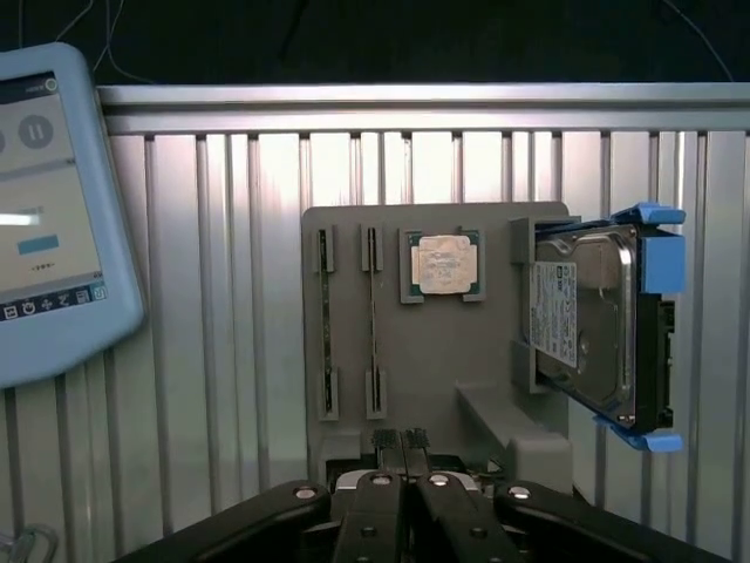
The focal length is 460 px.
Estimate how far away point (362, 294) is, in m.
0.358
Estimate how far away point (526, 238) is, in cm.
32.7
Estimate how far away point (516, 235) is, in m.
0.346
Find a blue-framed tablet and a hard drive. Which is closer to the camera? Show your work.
Blue-framed tablet: pixel (72, 299), depth ~ 32.5 cm
Hard drive: pixel (600, 331), depth ~ 24.0 cm
Depths: 24.0 < 32.5
Answer: hard drive
